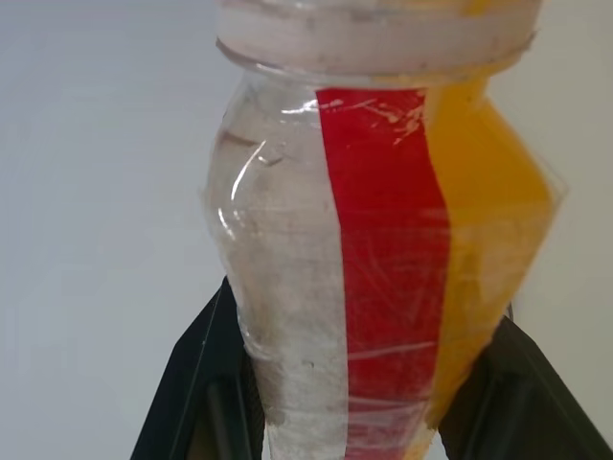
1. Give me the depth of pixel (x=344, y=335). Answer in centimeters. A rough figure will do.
Roughly 6 centimeters.
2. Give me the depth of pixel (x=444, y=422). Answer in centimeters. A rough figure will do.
Roughly 7 centimeters.
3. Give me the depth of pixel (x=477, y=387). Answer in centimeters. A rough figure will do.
Roughly 6 centimeters.
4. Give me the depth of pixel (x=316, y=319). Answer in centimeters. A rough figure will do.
Roughly 6 centimeters.
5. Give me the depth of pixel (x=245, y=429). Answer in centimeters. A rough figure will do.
Roughly 7 centimeters.
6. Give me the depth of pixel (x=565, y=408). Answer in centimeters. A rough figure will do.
Roughly 6 centimeters.
